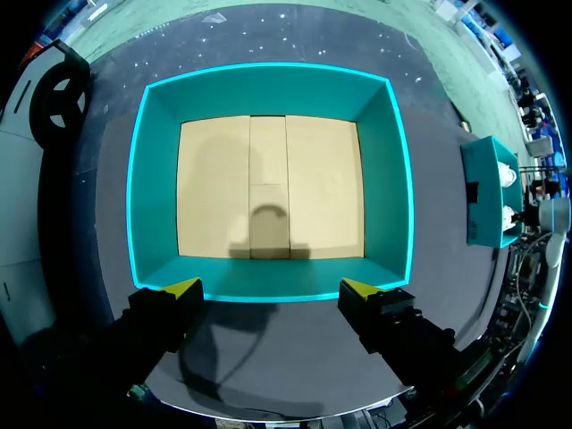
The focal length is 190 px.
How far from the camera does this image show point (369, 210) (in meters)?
0.31

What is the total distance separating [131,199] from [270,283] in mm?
214

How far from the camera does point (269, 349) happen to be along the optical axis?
33.5cm

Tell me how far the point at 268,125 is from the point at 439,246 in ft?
1.61

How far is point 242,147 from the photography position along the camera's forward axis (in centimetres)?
32.3

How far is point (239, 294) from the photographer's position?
0.648 feet

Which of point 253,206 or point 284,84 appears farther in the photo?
point 253,206

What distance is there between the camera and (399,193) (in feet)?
0.72

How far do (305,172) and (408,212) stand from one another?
189 millimetres

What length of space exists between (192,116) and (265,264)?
1.003ft

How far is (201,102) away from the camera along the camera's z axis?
10.25 inches

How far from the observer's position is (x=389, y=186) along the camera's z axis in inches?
9.64

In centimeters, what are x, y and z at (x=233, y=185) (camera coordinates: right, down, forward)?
(-8.1, -5.0, 32.5)

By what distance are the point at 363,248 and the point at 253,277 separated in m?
0.21

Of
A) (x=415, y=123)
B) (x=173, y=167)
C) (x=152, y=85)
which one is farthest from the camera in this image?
(x=415, y=123)

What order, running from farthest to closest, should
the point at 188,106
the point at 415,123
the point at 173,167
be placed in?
1. the point at 415,123
2. the point at 173,167
3. the point at 188,106

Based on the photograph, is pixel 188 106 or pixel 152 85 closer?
pixel 152 85

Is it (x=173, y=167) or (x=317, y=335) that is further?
(x=317, y=335)

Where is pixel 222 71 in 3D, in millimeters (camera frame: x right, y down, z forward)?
(-77, -193, 194)

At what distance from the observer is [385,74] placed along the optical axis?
331 millimetres

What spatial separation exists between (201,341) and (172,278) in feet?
0.75

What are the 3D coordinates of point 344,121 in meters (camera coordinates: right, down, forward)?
(0.129, -0.183, 0.330)

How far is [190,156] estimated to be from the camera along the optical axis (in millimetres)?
321
